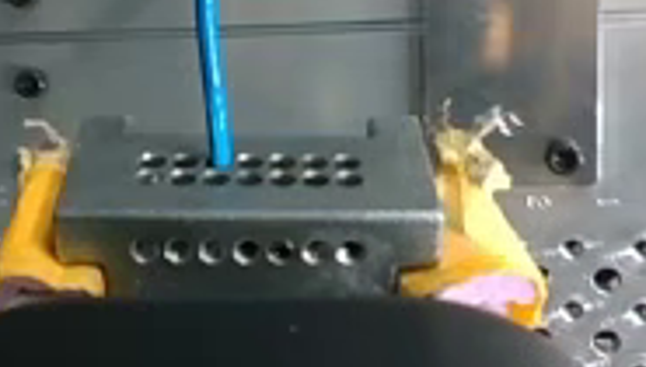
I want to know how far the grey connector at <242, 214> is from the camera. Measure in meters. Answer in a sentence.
Measured from the camera, the grey connector at <242, 214> is 0.117 m away.
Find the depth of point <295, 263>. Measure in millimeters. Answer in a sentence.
The camera is separated from point <295, 263> by 119 mm.
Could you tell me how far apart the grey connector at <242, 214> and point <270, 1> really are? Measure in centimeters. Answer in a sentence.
In the real scene, the grey connector at <242, 214> and point <270, 1> are separated by 21.8 cm, point to point.
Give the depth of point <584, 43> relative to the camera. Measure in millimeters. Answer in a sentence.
Point <584, 43> sits 311 mm from the camera.
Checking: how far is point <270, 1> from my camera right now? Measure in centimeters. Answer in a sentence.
In this image, the depth of point <270, 1> is roughly 32.6 cm.
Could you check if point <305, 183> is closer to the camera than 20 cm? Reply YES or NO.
YES
